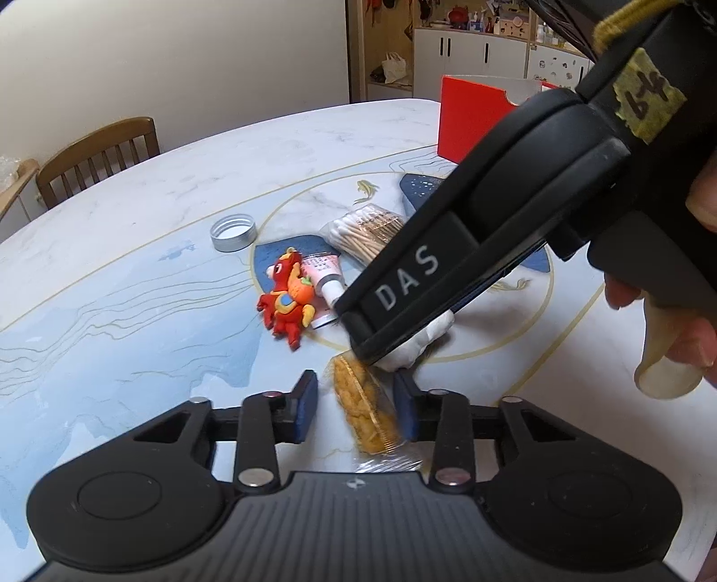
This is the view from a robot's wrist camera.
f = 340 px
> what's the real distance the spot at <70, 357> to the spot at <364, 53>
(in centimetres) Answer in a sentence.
That's roughly 340.8 cm.
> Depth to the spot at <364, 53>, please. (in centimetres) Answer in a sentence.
It's 258.9 cm away.
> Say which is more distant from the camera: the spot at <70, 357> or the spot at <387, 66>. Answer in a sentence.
The farther one is the spot at <387, 66>.
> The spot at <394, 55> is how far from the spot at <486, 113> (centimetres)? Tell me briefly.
roughly 294.3 cm
